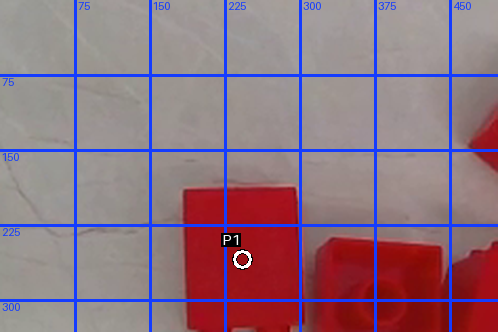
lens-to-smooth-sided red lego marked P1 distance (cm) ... 22.3
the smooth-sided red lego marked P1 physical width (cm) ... 3.2
